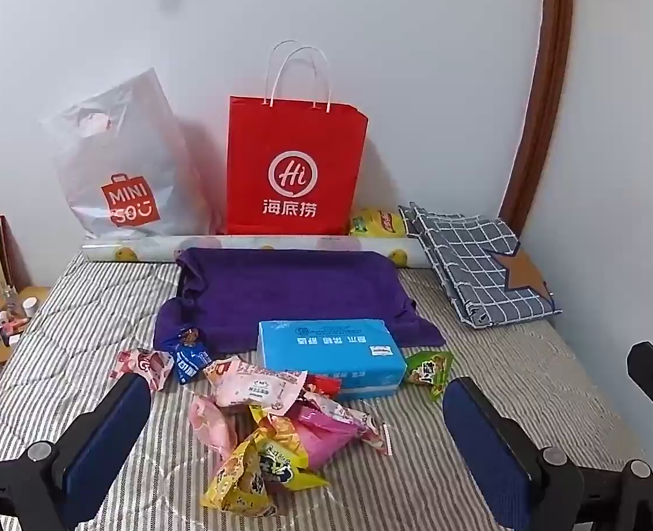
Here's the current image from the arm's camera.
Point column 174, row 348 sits fifteen inches from the camera.
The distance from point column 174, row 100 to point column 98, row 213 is ten inches.
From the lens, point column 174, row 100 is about twenty-three inches away.
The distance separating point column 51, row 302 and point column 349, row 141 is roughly twenty-two inches.
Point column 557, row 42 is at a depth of twenty-three inches.
